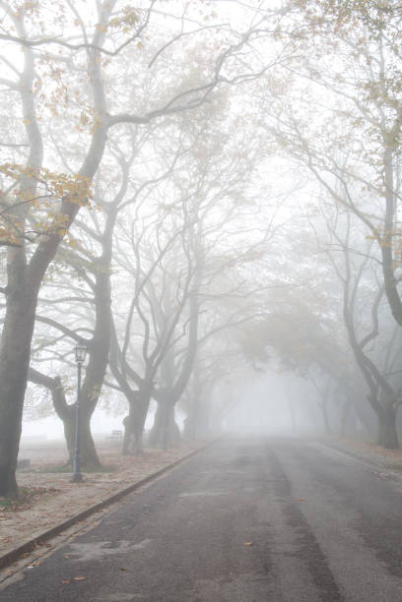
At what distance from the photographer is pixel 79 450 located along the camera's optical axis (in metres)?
13.5

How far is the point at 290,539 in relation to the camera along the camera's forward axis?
22.2 ft

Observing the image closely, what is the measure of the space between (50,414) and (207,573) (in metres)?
36.8

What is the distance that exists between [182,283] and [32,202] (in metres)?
24.1

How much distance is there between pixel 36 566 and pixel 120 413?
155ft

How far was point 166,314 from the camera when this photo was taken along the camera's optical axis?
32188 millimetres

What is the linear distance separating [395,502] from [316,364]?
31.4 meters

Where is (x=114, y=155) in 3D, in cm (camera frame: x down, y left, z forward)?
(-544, 323, 1897)

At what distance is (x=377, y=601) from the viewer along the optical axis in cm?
448

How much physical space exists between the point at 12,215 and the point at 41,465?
12.7 meters

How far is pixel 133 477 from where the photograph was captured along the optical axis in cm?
1409

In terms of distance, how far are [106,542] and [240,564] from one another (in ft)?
7.07

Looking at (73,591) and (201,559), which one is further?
(201,559)

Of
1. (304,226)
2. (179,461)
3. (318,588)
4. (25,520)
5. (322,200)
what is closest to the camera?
(318,588)

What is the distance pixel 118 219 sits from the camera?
2277cm

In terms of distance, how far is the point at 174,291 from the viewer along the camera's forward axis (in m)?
36.4

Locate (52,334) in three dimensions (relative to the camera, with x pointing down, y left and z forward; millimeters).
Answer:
(2030, 8854, 30266)

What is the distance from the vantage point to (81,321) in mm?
33938

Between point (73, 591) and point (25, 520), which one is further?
point (25, 520)

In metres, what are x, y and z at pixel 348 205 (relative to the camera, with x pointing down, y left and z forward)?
(-3.43, -5.26, 18.09)

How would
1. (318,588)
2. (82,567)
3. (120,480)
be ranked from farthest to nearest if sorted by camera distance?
(120,480), (82,567), (318,588)

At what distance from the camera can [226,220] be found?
2770 centimetres

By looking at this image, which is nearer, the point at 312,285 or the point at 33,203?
the point at 33,203
